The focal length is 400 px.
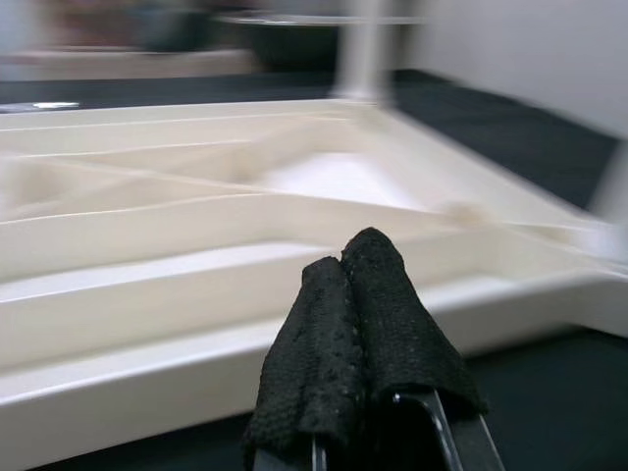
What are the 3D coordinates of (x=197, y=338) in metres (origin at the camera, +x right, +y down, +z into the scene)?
(-0.052, 0.045, 0.171)

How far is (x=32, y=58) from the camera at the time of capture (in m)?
0.860

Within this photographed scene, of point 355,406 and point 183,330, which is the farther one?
point 183,330

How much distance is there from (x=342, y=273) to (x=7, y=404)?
10.9cm

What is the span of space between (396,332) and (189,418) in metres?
0.101

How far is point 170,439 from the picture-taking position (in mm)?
131

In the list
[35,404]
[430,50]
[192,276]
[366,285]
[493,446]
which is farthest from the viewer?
[430,50]

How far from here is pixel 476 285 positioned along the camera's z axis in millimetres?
205

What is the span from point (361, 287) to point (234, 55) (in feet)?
2.960

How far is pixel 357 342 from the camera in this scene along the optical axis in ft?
0.208

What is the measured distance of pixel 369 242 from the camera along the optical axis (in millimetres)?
91

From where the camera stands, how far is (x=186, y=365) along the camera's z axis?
0.424ft

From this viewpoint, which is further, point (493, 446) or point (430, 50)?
point (430, 50)

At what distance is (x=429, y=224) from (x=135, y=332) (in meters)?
0.155

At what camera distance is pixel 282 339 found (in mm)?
67

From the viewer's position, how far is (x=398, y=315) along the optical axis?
0.212 ft

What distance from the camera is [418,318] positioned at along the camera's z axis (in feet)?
0.209

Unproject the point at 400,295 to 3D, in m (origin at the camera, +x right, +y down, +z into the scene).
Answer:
(0.014, 0.011, 0.069)

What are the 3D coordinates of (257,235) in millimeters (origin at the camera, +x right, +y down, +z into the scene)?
(-36, 1, 236)

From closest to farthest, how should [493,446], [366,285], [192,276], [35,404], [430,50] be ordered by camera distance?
[493,446]
[366,285]
[35,404]
[192,276]
[430,50]

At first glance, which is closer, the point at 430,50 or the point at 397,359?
the point at 397,359

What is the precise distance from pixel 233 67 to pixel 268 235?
0.753m

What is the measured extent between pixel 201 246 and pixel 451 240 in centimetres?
13.6
